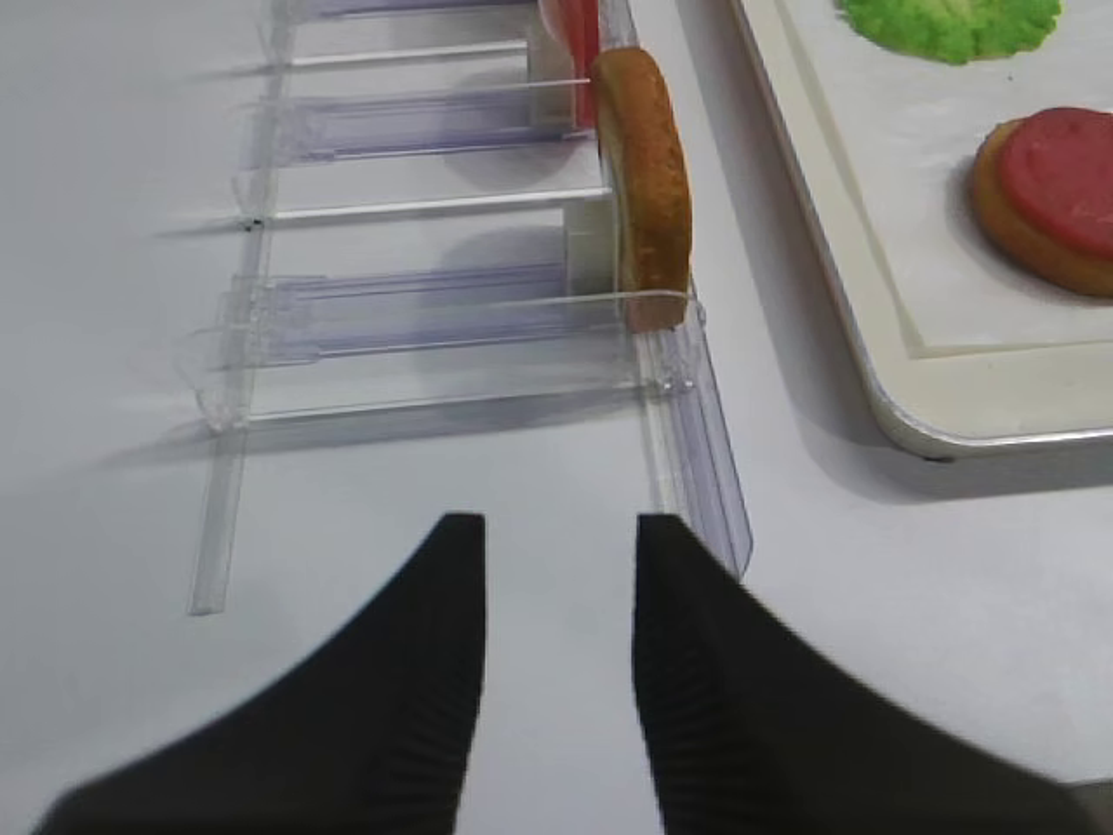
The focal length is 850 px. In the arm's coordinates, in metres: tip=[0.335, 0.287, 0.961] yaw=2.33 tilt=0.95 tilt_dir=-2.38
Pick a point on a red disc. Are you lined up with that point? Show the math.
Red disc: at (1056, 157)
Going straight down, the gripper lands at: (561, 760)
Gap right in the picture ≈ 0.207 m
Gap up in the picture ≈ 0.223 m
Picture right, in the arm's axes = (cos(yaw), sin(yaw)) = (cos(2.33), sin(2.33)) = (-0.688, 0.725)
Picture up, in the arm's axes = (-sin(yaw), cos(yaw)) = (-0.725, -0.688)
Move = gap right * picture right + gap up * picture up = 0.207 * (-0.688, 0.725) + 0.223 * (-0.725, -0.688) = (-0.304, -0.003) m
New position = tip + move = (0.335, 0.287) + (-0.304, -0.003) = (0.031, 0.284) m
Length of the move = sqrt((-0.304)^2 + (-0.003)^2) = 0.304 m
Lined up (within 0.02 m)? 0.304 >= 0.02, so no
